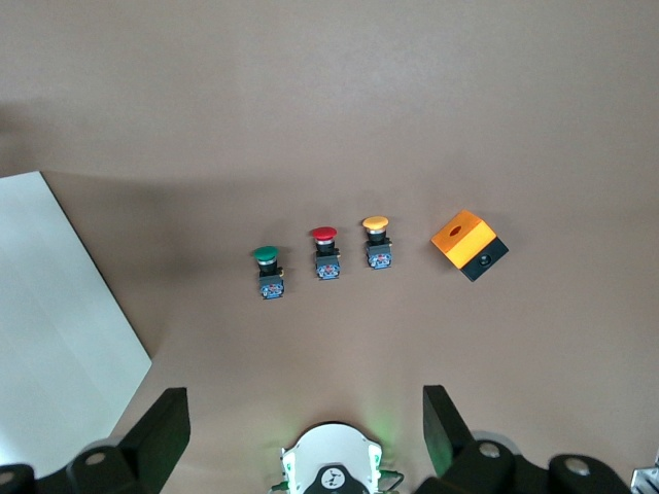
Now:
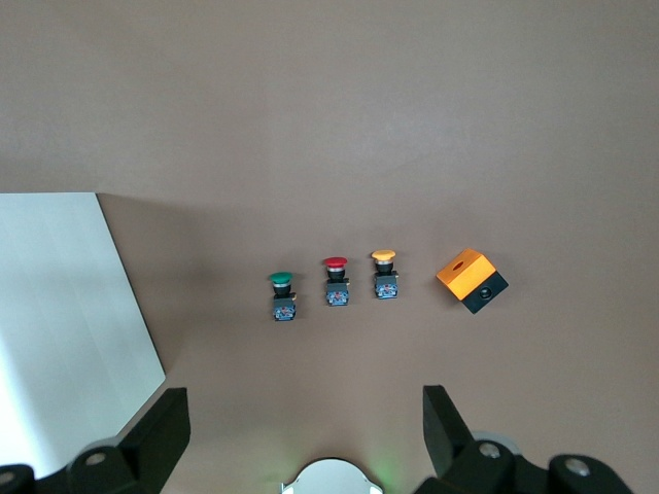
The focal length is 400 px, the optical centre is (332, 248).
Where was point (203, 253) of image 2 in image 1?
[176, 232]
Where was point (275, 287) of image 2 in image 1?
[260, 264]
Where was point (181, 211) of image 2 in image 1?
[145, 187]
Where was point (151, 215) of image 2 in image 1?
[111, 193]
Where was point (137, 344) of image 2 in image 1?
[116, 334]
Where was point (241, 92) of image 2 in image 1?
[199, 40]
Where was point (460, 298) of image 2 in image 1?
[459, 267]
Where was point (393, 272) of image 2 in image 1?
[386, 240]
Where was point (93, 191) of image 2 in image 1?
[36, 170]
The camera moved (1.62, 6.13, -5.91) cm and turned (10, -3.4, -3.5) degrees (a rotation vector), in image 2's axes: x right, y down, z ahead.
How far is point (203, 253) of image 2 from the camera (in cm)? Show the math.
Same point in image 1: (176, 232)
Lens distortion: small
Without the rotation = (176, 232) rotated by (-10, 3.4, 3.5) degrees = (201, 293)
Disparity in y = 293 - 253 = 40 px
Pixels from centre = 293 - 248 = 45 px
Depth = (focal length × move down - pixels from centre × move ahead) / disparity = (400 × 6.13 - 45 × (-5.91)) / 40 = (2452 - (-265.95)) / 40 = 2717.95 / 40 = 67.9 cm
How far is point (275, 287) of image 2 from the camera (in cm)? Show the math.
Same point in image 1: (260, 264)
Lens distortion: small
Without the rotation = (260, 264) rotated by (-10, 3.4, 3.5) degrees = (280, 331)
Disparity in y = 331 - 287 = 44 px
Pixels from centre = 331 - 248 = 83 px
Depth = (focal length × move down - pixels from centre × move ahead) / disparity = (400 × 6.13 - 83 × (-5.91)) / 44 = (2452 - (-490.53)) / 44 = 2942.53 / 44 = 66.9 cm
